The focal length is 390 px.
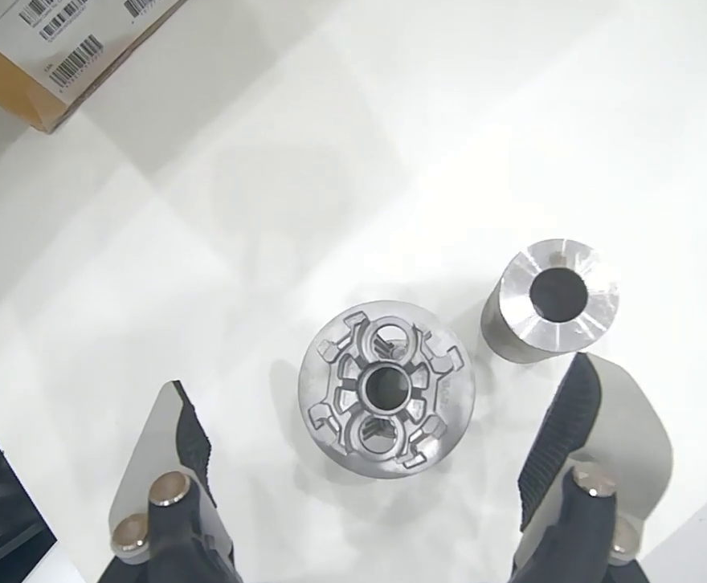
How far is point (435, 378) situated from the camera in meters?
0.123

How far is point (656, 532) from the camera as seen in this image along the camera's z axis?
0.440ft

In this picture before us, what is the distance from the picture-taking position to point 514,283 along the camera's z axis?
0.124 metres

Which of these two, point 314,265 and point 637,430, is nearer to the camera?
point 637,430

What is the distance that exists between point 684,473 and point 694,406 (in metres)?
0.028

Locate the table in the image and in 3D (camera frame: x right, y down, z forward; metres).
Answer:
(450, 120), at (0.046, -0.080, 0.191)

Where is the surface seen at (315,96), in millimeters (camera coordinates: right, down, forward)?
(-20, -97, 210)

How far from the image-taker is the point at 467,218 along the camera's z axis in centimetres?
18.0

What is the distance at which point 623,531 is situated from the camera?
6.6 cm

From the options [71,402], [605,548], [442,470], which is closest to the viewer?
[605,548]

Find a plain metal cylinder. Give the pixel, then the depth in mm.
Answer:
(551, 311), 123 mm

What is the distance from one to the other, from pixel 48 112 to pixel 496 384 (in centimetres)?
28.4

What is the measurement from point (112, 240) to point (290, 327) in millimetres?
112

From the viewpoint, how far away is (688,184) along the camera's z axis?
16.1cm

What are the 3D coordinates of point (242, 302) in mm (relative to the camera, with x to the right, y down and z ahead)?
(-54, 8, 196)

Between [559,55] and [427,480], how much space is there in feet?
0.687

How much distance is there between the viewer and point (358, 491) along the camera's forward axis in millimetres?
165

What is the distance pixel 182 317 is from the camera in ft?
0.663

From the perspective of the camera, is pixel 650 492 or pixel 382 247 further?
pixel 382 247
